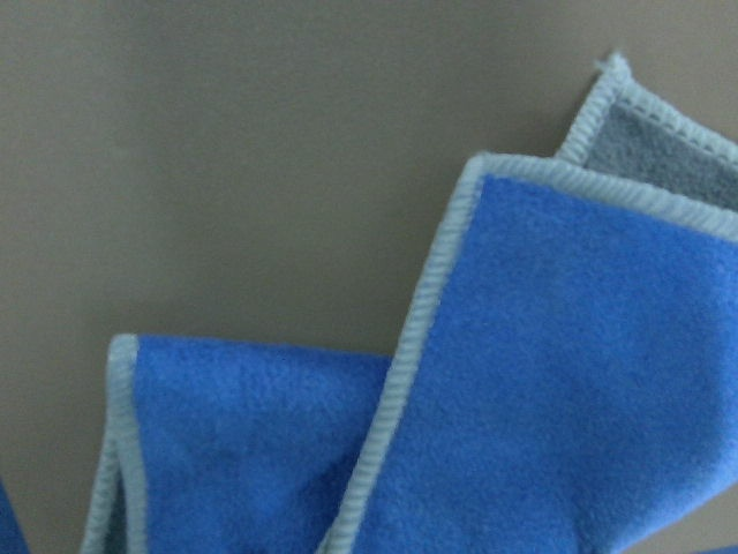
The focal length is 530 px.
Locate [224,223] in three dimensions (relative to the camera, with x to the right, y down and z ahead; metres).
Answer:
(-0.035, -0.013, 0.129)

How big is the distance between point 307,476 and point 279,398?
2.4cm

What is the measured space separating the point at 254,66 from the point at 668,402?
125 mm

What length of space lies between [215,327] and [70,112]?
2.33 inches

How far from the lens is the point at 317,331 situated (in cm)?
13.9

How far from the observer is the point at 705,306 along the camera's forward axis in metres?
0.122

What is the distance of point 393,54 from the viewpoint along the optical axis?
122mm

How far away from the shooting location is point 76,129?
4.73 inches

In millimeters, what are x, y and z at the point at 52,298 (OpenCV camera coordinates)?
(-78, 6, 130)

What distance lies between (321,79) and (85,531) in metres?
0.135

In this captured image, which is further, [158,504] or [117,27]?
[158,504]

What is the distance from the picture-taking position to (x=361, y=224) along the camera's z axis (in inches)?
5.22

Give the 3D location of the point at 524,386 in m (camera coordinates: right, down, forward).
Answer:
(0.037, 0.027, 0.130)

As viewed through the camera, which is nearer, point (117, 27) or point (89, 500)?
point (117, 27)

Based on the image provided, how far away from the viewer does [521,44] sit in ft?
0.408

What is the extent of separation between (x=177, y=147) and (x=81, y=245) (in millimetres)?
33

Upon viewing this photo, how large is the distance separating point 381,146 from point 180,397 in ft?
0.249

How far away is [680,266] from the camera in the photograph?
0.398 ft

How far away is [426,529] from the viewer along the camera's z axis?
0.129 m

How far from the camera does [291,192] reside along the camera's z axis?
129 mm
